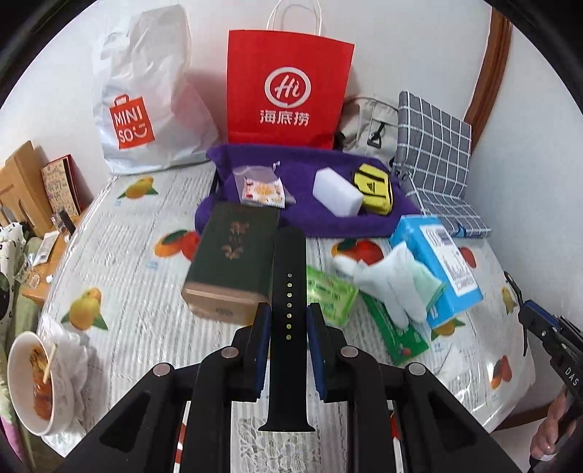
1. How much further from the lens than point (248, 197) is point (378, 71), in metres? Return JSON.
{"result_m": 0.070}
2. what depth is the table near (146, 320) at
[metres] Return JSON.
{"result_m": 0.210}
3. Is the camera more than 0.2 m away from point (249, 192)? Return JSON.
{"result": true}
4. In this image, which is closer: point (222, 214) or point (315, 416)? Return JSON.
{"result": "point (315, 416)"}
